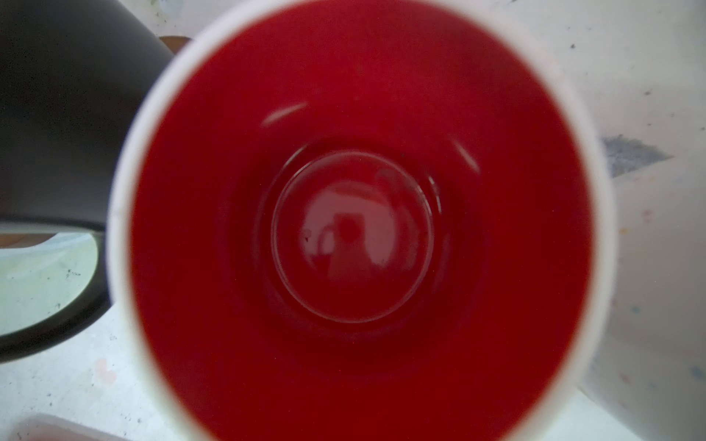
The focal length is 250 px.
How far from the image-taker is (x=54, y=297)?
0.154 metres

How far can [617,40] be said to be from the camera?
0.398 feet

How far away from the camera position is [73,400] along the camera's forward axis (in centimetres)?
15.2

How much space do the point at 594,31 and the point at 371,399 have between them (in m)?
0.187

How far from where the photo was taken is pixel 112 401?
5.86 inches

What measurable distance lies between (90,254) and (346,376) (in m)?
0.176

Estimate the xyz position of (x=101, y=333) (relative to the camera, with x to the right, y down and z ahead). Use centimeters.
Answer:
(-14.9, 5.6, 15.0)

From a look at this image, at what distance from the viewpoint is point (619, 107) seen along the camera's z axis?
120 millimetres

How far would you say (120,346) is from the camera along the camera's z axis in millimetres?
149

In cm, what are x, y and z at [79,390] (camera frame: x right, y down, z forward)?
(-16.4, 9.0, 15.1)

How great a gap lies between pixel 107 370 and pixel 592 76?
30.7cm

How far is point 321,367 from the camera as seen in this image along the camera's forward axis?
8.2 centimetres

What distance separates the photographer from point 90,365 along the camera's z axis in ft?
0.495

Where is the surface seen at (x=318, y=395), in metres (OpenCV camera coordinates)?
(-0.007, 0.042, 0.069)

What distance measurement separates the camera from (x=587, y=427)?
119 millimetres

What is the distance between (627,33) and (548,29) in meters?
0.035
